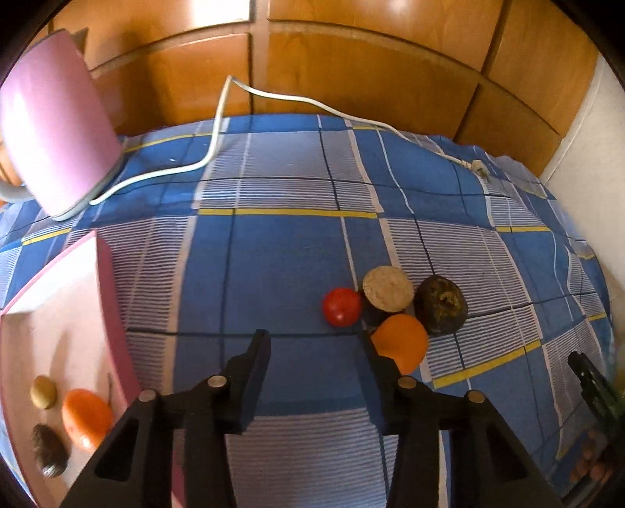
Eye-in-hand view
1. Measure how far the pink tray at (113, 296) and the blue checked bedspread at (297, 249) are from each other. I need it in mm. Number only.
154
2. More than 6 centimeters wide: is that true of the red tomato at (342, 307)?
No
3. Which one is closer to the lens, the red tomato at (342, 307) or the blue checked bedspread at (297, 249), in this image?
red tomato
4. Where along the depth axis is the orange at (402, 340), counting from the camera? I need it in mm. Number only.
124
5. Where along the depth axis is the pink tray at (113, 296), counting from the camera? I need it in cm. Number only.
13.8
